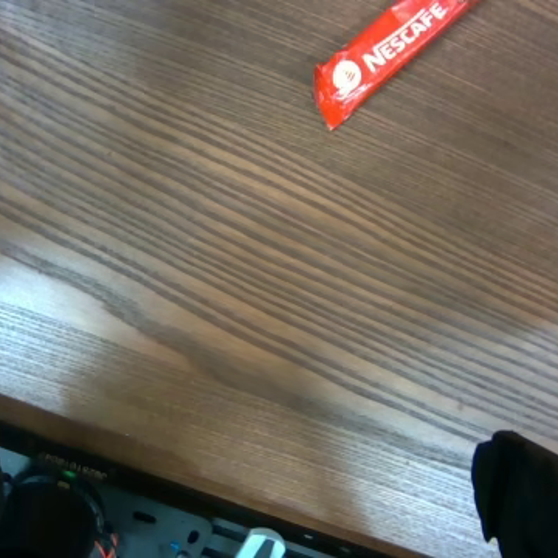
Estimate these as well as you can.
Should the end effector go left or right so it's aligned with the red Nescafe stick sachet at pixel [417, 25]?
right

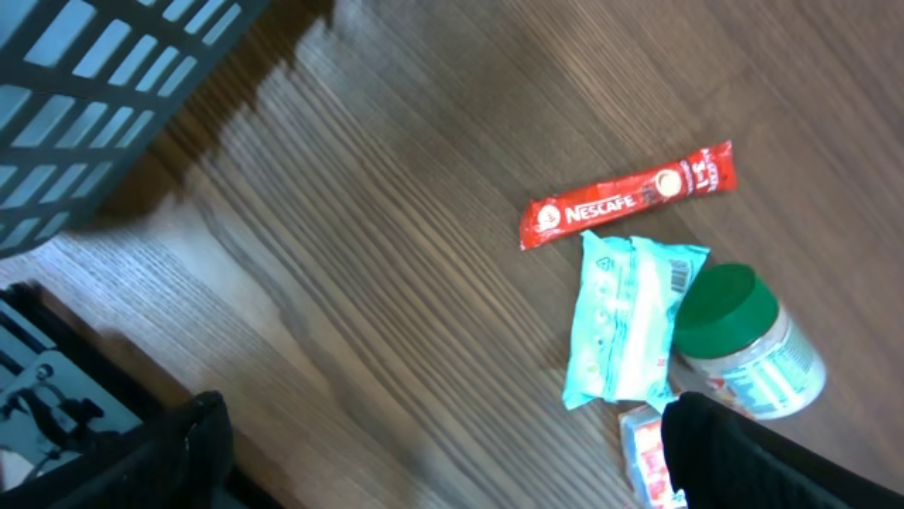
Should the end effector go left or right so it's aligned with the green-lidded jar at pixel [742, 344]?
right

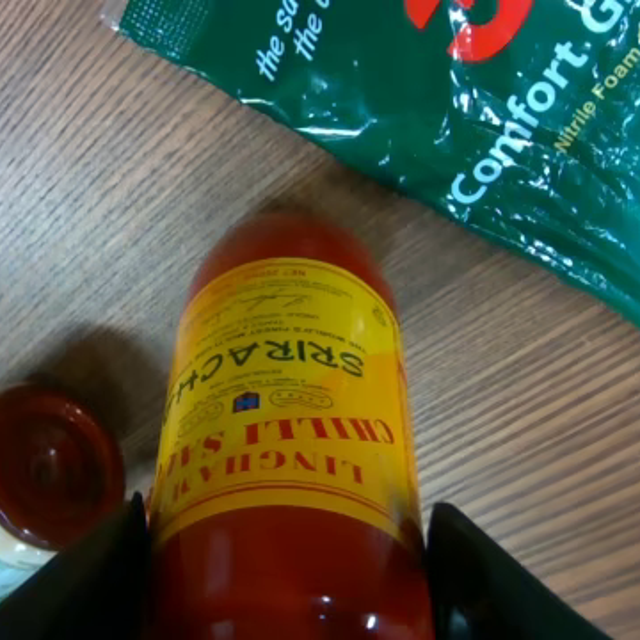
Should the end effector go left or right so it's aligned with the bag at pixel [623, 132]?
right

